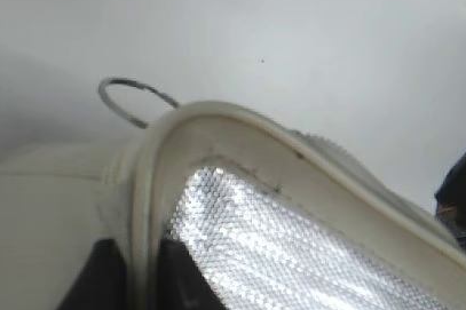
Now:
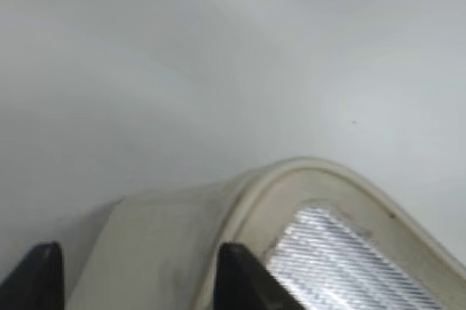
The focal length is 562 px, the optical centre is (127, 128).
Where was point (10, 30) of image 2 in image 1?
out of view
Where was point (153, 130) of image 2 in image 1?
[54, 93]
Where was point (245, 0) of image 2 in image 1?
out of view
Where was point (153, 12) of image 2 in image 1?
out of view
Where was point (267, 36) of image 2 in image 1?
out of view
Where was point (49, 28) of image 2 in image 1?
out of view
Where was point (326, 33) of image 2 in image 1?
out of view
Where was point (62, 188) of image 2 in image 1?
out of view
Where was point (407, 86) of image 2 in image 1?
[321, 15]
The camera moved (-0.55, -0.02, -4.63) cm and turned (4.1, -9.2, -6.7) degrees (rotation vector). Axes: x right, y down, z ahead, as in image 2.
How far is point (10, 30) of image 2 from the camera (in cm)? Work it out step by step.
Same point in image 1: out of view, so can't triangulate
Estimated depth ≈ 32.0 cm
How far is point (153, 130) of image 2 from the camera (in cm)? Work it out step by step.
Same point in image 1: (54, 93)
Lens distortion: small
With the camera's turn undone = (54, 93) rotated by (-4.1, 9.2, 6.7) degrees = (147, 130)
Shift in x = 147 - 153 = -6 px, too small to triangulate
Estimated depth ≈ 32.3 cm
